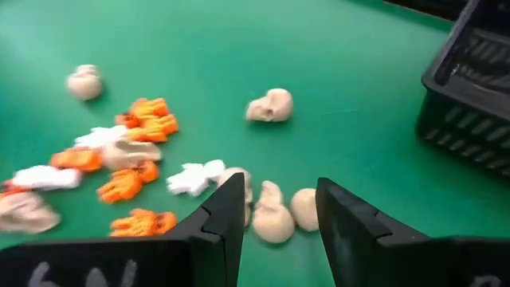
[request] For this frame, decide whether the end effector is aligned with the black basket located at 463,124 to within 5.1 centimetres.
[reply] no
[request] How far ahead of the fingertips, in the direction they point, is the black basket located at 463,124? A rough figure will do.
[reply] approximately 4 centimetres
